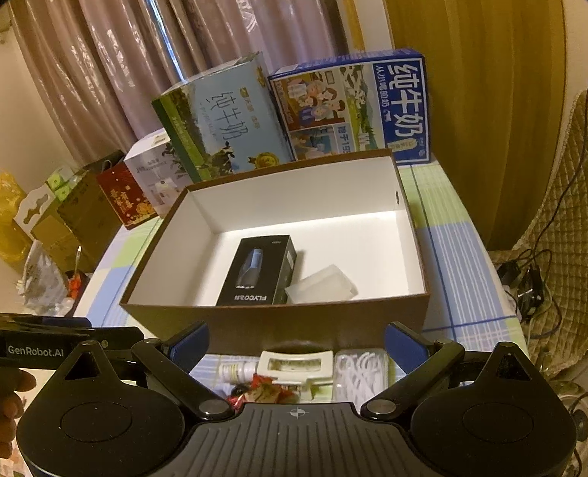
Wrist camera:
In this image, the depth of the open brown box at [267, 328] is roughly 270 mm.
As the crow flies, the white clip at [298, 364] to the open brown box at [267, 328] is 65 mm.
Taking depth into account, the black FLYCO carton at [260, 271] and the red packet at [265, 389] are 160 mm apart.
Of the frosted plastic case at [325, 286] and the small white bottle at [237, 372], the shallower in depth is the small white bottle.
The range offset of the black FLYCO carton at [260, 271] beyond the red packet at [265, 389] is 116 mm.
When pixel [256, 204] and the white clip at [298, 364] are compared by distance to the camera, the closer is the white clip at [298, 364].
The estimated distance from the floss pick pack at [361, 370] to the frosted plastic case at [325, 286] is 124 mm.
